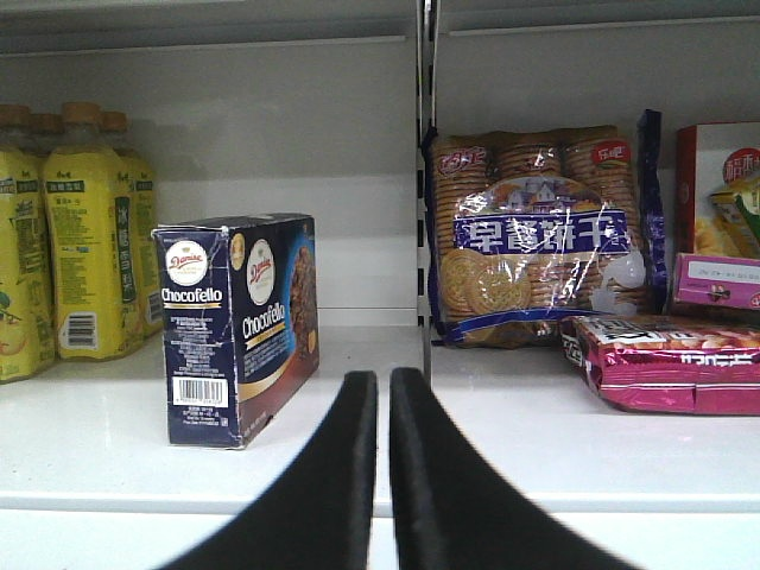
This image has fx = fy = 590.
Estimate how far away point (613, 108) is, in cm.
54.3
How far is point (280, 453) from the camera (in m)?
0.32
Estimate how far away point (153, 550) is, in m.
0.26
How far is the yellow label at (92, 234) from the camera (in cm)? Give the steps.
Real span ≈ 17.3 cm
Edge pixels: (85, 148), (102, 357)
Span in the image = √((102 − 85)² + (357 − 148)²) = 210 px
Depth = focal length × real span / span in the image = 590 × 17.3 / 210 = 48.6 cm
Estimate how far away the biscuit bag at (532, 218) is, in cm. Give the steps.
Real span ≈ 18.0 cm
Edge pixels: (526, 133), (542, 344)
Span in the image = √((542 − 526)² + (344 − 133)²) = 212 px
Depth = focal length × real span / span in the image = 590 × 18.0 / 212 = 50.1 cm
